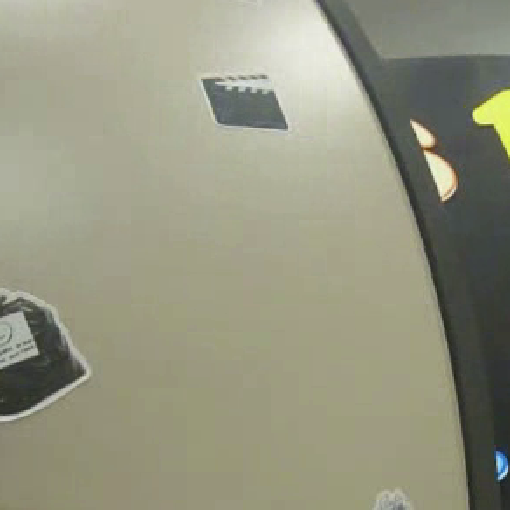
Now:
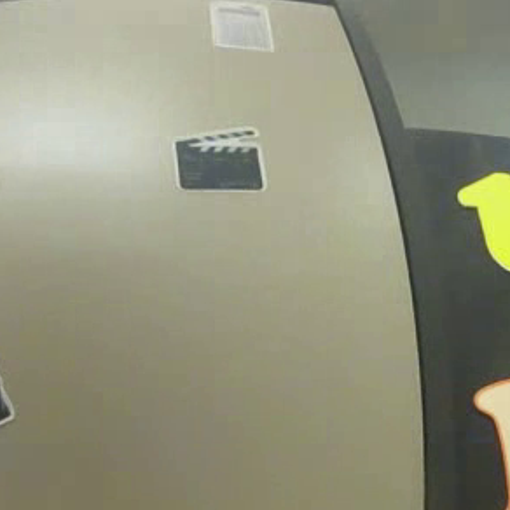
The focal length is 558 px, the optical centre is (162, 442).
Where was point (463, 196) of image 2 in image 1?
[478, 115]
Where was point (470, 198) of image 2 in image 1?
[485, 116]
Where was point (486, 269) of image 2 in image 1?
out of view
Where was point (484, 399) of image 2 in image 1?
out of view
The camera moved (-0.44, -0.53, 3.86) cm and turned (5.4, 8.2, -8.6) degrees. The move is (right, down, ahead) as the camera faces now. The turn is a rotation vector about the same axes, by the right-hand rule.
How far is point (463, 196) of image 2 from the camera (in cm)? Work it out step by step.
Same point in image 1: (478, 115)
Lens distortion: too large to triangulate
Estimated depth ≈ 86.4 cm
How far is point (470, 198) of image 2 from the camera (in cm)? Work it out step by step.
Same point in image 1: (485, 116)
Lens distortion: too large to triangulate
Estimated depth ≈ 86.1 cm
